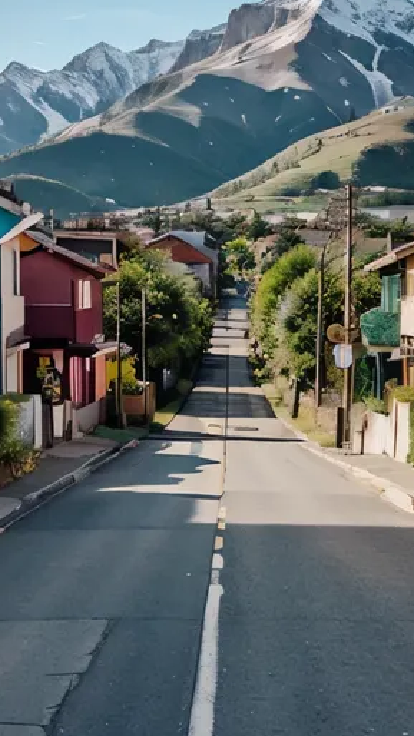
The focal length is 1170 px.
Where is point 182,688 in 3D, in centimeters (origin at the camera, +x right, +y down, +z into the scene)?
(-19, 249, 910)

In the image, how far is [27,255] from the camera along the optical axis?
44.7 metres

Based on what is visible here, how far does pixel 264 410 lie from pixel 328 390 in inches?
363

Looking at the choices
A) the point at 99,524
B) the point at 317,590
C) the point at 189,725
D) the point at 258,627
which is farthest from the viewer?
the point at 99,524

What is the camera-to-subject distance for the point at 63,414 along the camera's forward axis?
43663 mm

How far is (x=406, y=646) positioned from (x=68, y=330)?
3592cm

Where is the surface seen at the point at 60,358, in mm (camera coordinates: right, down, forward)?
(-5777, -368, 46242)

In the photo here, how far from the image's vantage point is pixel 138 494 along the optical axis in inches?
1060

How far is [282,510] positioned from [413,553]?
22.9 ft

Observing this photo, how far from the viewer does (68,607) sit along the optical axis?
40.9 feet

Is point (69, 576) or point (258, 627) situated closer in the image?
point (258, 627)

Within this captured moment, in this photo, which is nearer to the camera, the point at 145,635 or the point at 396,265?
the point at 145,635

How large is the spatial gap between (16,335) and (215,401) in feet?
136

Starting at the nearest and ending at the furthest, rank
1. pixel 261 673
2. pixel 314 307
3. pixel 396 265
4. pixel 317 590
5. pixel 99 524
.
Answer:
pixel 261 673 < pixel 317 590 < pixel 99 524 < pixel 396 265 < pixel 314 307

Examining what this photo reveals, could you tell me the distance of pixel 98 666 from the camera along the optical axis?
9800mm

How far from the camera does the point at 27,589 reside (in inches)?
537

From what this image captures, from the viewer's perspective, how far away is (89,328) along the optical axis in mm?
49394

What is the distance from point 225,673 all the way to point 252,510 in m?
14.5

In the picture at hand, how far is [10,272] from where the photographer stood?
3731cm

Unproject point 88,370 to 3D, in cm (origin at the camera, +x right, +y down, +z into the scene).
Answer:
(-535, 10, 5267)

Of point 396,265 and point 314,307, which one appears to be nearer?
point 396,265

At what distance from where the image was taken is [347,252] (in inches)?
1811

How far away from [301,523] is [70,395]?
27.5 m
